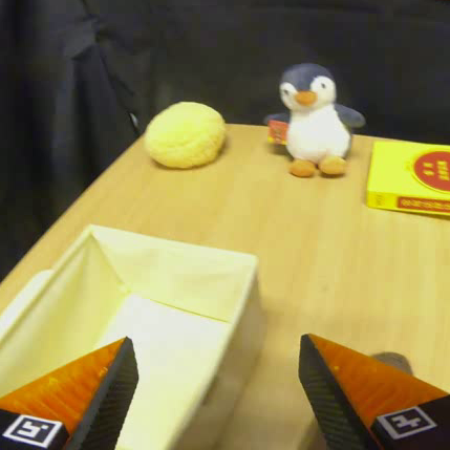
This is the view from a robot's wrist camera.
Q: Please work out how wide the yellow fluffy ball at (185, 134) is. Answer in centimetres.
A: approx. 16.9 centimetres
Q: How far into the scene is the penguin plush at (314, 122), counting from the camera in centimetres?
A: approx. 58.9 centimetres
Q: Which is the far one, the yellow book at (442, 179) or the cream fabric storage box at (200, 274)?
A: the yellow book
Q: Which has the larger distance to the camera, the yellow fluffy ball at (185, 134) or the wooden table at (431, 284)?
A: the yellow fluffy ball
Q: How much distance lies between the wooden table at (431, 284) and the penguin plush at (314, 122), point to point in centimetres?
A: approx. 37.5 centimetres
